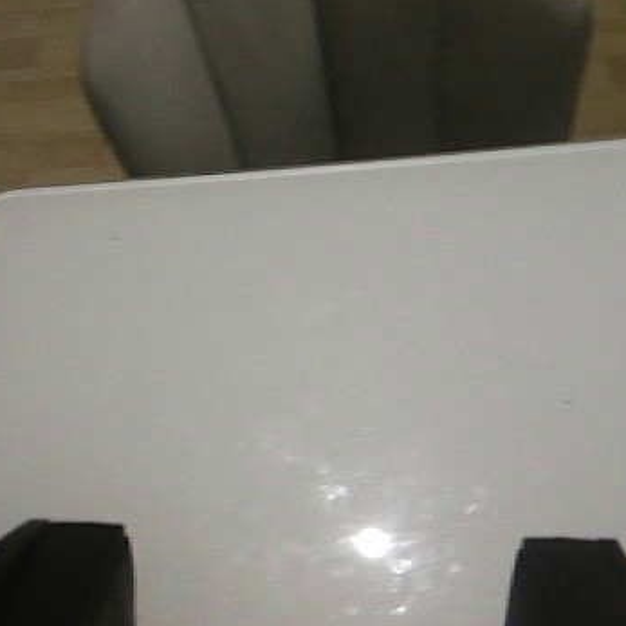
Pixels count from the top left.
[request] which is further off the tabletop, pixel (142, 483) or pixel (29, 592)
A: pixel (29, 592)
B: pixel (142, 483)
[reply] A
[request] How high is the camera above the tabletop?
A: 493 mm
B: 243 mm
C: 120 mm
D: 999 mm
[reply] A
